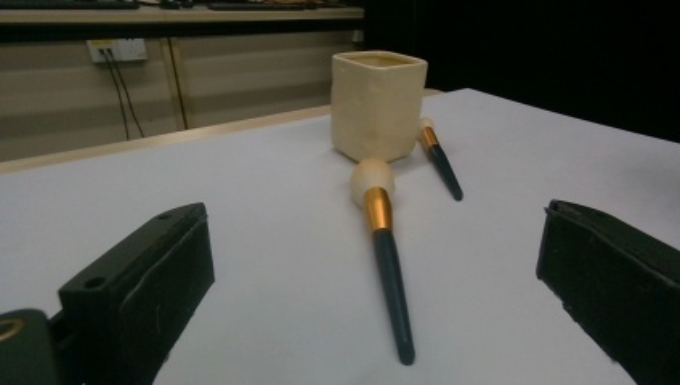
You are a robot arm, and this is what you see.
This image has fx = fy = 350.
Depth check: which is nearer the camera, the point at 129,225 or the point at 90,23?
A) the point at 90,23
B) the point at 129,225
B)

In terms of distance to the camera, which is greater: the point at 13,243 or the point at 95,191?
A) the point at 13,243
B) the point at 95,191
B)

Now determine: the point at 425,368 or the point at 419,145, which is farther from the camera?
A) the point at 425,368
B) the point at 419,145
B)

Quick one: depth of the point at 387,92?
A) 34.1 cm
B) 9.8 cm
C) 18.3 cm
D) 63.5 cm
A)

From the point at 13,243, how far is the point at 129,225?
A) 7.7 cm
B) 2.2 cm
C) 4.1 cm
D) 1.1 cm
A)

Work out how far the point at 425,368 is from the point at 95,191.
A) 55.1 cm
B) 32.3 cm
B)

